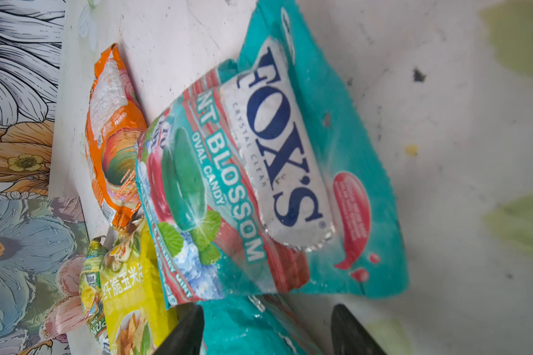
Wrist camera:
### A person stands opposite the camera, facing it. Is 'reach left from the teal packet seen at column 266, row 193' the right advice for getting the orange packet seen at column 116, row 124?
No

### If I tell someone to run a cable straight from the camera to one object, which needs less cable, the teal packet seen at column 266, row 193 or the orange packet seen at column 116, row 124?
The teal packet

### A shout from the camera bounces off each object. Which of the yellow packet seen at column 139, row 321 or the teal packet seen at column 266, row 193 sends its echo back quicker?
The teal packet

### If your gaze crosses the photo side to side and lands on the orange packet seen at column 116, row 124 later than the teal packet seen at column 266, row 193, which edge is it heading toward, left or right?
Left

